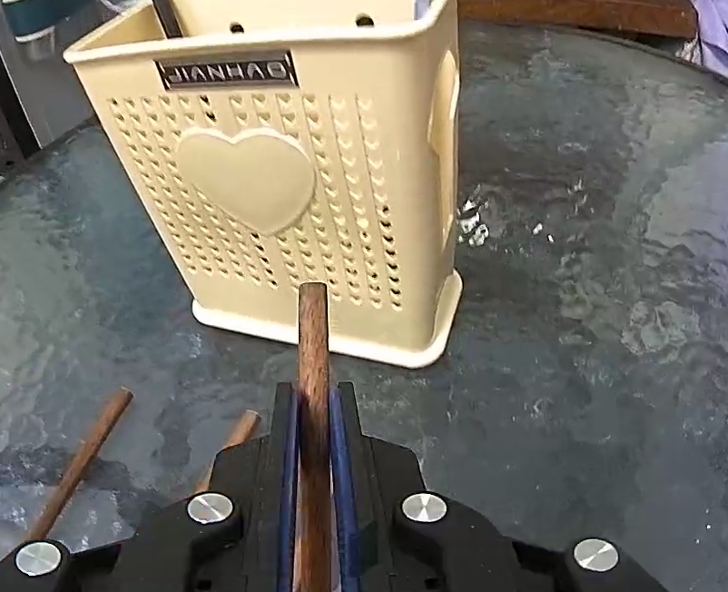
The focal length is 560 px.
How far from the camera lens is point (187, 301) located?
30.1 cm

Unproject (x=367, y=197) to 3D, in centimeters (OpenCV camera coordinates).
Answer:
(0.1, -3.3, 18.7)

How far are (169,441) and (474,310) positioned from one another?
15.8cm

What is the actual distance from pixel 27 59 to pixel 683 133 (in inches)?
34.42

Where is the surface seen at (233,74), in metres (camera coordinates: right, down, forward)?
(-0.041, -0.070, 0.163)

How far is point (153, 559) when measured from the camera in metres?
0.07

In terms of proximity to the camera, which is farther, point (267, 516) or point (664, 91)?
point (664, 91)

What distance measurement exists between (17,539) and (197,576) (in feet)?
0.67

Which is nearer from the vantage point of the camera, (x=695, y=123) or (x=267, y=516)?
(x=267, y=516)

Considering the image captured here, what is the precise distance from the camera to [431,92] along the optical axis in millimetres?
160

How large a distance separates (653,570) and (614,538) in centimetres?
2.1

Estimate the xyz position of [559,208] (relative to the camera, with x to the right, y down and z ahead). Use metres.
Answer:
(0.117, -0.050, 0.317)

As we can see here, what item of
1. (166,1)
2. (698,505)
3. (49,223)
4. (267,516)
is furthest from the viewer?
(49,223)

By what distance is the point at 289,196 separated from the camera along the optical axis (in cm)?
19.7

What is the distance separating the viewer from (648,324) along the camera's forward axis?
0.25 metres

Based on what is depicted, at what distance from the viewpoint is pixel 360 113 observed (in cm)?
16.2

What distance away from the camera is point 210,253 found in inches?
9.67

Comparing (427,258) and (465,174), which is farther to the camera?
(465,174)

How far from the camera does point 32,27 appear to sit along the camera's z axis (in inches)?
24.96

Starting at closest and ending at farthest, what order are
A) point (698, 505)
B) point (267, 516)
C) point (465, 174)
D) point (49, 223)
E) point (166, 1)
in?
point (267, 516) < point (698, 505) < point (166, 1) < point (465, 174) < point (49, 223)

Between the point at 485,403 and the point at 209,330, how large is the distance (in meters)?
0.14

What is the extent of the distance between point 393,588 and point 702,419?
200 millimetres

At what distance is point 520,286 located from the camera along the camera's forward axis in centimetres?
27.9
